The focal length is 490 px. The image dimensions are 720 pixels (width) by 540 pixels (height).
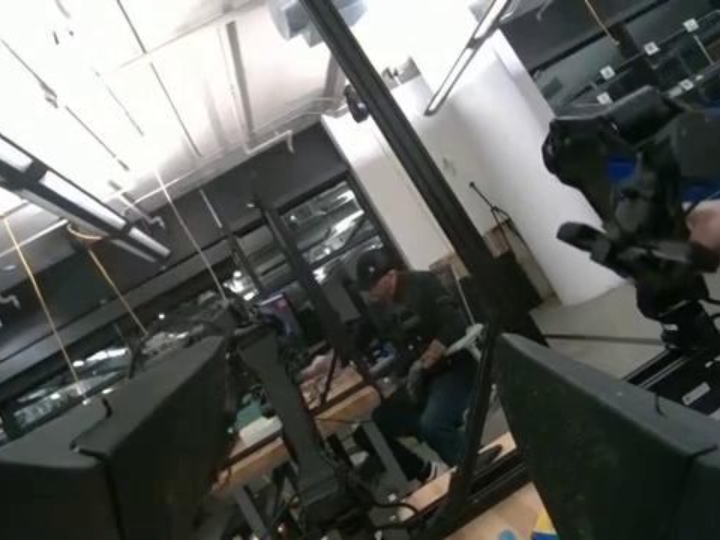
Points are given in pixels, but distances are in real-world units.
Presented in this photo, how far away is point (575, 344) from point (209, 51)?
3.466 m

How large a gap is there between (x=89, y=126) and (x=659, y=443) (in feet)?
12.904

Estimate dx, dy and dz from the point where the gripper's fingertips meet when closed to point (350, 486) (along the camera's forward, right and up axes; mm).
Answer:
(570, -17, -285)

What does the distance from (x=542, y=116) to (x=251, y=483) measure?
4.040 meters

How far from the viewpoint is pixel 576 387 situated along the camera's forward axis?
81 mm

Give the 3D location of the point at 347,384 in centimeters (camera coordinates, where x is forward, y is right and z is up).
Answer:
(222.6, -6.3, -52.5)

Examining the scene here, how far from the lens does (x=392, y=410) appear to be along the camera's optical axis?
6.799 feet

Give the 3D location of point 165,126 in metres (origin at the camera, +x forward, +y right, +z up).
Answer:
(3.851, -1.586, 1.168)

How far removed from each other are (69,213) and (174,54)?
1.352 meters

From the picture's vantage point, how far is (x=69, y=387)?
429.7 cm

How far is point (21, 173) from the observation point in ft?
6.599

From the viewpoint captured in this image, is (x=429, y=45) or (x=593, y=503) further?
(x=429, y=45)

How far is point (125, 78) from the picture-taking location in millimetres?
3119

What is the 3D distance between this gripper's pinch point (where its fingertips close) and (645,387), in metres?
0.793

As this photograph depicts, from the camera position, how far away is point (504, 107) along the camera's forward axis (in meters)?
4.627

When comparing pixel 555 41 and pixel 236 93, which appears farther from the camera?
pixel 555 41

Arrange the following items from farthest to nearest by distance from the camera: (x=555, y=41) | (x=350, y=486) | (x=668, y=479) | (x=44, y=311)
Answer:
1. (x=555, y=41)
2. (x=44, y=311)
3. (x=350, y=486)
4. (x=668, y=479)

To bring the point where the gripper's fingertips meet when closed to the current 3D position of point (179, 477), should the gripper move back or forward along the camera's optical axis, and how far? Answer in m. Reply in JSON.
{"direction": "back", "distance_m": 0.034}

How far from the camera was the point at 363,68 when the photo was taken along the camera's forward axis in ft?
2.500

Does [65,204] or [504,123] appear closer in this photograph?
[65,204]

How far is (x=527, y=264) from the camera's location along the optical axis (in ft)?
16.842

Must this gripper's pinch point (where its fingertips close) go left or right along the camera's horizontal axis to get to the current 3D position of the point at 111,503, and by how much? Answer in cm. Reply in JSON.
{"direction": "left", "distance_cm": 3.2}

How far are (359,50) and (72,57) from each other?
8.865ft

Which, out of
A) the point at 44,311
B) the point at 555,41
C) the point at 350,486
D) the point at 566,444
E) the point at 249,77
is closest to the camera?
the point at 566,444

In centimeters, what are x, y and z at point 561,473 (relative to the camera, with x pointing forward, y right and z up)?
(8.5, 3.4, -3.5)

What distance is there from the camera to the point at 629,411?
0.236 ft

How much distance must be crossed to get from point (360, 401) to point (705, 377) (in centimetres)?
138.6
